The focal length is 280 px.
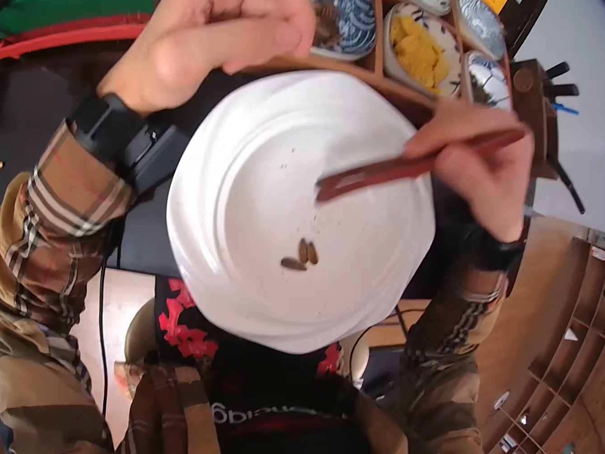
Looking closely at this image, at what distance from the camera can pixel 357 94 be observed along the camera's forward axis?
0.624ft

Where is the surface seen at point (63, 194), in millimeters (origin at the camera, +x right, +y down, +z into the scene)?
(-145, -22, 123)

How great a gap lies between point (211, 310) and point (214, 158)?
10.8 centimetres

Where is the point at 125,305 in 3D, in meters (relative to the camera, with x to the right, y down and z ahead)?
(-0.674, 0.307, 0.883)

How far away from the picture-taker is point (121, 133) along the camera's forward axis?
135 mm

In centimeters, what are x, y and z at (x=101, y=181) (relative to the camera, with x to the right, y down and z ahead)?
(-12.0, -3.0, 13.5)

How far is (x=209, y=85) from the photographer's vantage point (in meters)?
0.155

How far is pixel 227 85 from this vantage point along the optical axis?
0.158 meters

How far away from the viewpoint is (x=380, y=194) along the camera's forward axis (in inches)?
9.19

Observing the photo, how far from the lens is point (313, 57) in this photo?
176 millimetres

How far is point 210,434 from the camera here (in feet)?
0.602

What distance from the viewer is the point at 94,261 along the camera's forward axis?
16.7 centimetres

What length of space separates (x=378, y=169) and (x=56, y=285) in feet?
0.782

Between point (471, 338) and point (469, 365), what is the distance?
5.4 centimetres

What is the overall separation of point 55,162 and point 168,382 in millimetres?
260

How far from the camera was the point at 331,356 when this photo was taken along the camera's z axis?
0.430m
